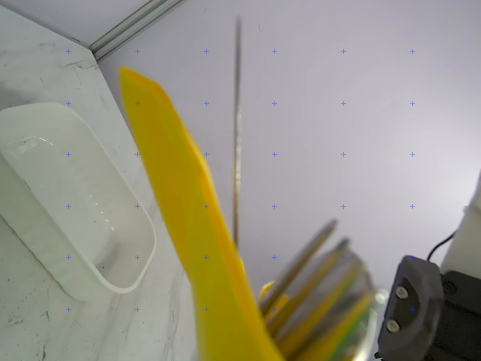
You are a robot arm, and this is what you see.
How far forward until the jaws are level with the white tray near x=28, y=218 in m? 0.203 meters
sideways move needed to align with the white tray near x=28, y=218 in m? left 0.228 meters
